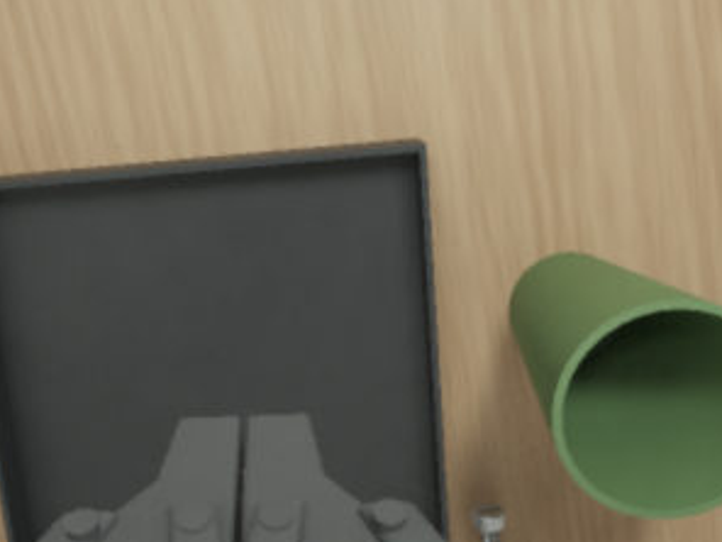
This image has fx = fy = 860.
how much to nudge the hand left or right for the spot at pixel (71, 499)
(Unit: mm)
left 93
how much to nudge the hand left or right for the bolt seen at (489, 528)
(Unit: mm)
right 98
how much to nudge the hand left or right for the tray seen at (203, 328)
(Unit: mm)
left 29
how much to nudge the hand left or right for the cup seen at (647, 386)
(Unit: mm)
right 149
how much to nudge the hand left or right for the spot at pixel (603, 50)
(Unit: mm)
right 138
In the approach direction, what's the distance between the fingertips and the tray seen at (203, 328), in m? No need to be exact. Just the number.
0.21
